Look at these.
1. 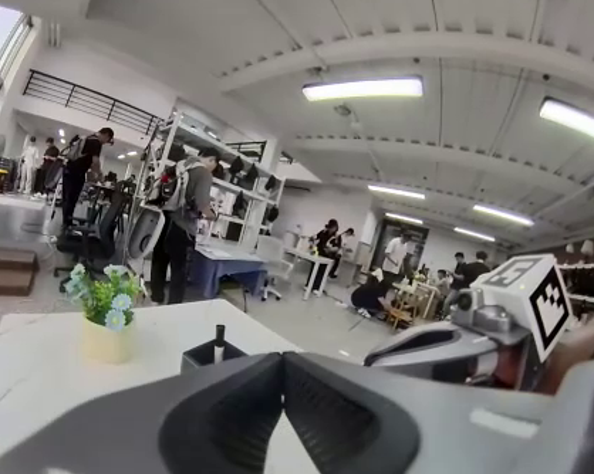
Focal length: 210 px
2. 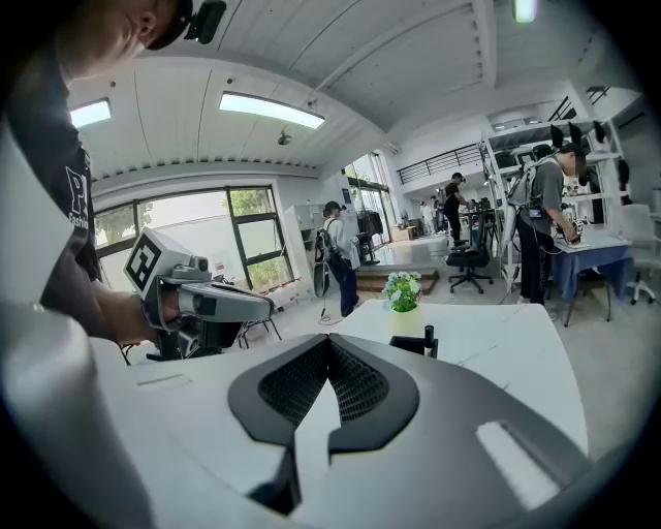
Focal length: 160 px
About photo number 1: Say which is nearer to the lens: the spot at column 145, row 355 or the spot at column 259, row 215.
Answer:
spot at column 145, row 355
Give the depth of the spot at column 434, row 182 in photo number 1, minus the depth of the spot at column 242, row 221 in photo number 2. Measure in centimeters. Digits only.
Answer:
145
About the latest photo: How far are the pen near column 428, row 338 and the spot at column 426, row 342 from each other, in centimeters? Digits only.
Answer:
1
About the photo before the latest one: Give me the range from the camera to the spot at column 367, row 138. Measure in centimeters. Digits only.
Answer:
341
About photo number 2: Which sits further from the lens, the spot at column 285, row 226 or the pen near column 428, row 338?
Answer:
spot at column 285, row 226
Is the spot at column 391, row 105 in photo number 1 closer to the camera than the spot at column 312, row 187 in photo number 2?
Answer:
yes
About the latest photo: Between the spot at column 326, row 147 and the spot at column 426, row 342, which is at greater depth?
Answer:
spot at column 326, row 147
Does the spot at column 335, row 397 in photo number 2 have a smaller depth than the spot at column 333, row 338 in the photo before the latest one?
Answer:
yes
